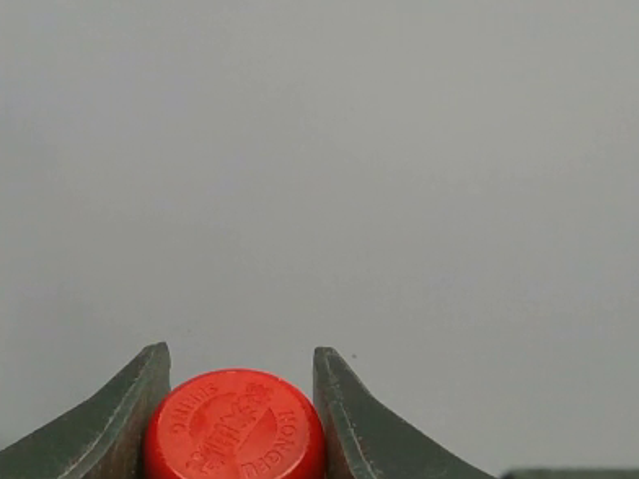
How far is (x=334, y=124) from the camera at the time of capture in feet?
1.575

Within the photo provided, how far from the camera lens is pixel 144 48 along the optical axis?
449mm

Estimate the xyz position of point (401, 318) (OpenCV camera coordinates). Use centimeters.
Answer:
(6.5, 6.4, 51.6)

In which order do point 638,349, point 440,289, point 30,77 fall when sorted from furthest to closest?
point 638,349 > point 440,289 > point 30,77

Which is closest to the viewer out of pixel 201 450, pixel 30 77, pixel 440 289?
pixel 201 450

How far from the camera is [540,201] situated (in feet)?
1.690

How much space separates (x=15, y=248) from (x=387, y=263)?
0.282 m

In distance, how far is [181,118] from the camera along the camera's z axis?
46.1cm

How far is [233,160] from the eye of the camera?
47.3 centimetres

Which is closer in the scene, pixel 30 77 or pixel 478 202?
pixel 30 77

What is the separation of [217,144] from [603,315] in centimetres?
34.4

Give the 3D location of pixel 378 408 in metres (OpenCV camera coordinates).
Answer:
(0.010, 0.027, 0.103)

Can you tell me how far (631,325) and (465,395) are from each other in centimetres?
15.0

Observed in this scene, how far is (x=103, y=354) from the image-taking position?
48.4 cm

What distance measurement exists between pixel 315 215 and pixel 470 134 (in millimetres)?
132

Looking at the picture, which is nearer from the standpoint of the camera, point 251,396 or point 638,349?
point 251,396

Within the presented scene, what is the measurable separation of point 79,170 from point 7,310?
0.398 ft

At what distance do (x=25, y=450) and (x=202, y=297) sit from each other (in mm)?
409

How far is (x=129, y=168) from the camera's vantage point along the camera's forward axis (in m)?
0.462

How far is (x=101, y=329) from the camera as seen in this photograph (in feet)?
1.574

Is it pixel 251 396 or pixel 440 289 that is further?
pixel 440 289

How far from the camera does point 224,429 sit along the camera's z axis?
0.344 feet

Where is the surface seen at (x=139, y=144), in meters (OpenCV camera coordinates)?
(-0.131, -0.069, 0.460)
